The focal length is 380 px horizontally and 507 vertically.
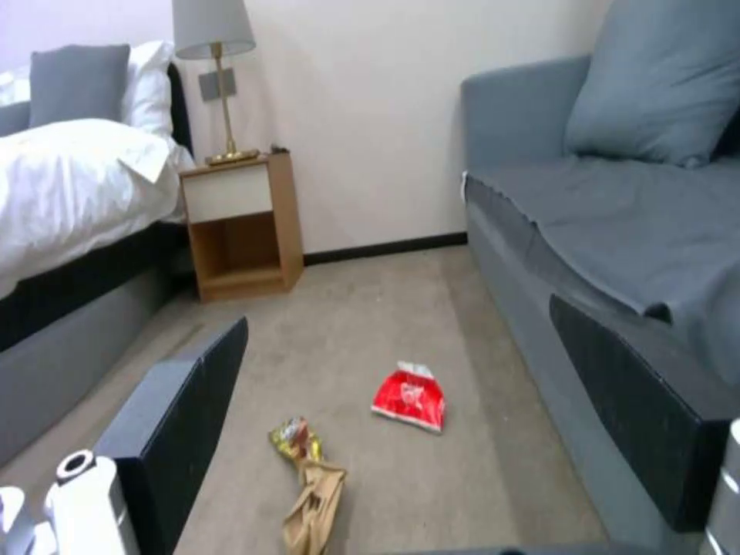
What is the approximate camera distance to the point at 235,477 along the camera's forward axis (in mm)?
745

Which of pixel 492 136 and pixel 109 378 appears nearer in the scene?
pixel 109 378

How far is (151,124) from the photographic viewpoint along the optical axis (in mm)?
1631

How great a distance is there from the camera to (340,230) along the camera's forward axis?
189.6 cm

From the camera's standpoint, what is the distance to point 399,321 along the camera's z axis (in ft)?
4.045

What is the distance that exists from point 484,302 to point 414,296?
10.25 inches

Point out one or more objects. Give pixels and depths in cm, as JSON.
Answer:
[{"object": "packet", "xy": [411, 398], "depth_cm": 81.5}]

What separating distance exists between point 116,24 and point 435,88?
4.939ft

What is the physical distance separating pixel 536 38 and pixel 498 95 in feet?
1.036

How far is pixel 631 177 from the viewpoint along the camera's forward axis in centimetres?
85.6

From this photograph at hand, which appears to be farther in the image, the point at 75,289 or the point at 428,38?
the point at 428,38

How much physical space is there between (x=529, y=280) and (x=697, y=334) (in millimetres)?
411

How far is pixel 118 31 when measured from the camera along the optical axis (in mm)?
1763

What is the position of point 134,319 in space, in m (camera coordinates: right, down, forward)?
(-0.892, 0.130, 1.425)

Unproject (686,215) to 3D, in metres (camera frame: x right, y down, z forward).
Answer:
(0.482, -0.067, 0.572)

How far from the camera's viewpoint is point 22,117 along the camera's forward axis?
59.97 inches

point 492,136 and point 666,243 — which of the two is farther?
point 492,136

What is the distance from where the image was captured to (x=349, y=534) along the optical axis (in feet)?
1.963
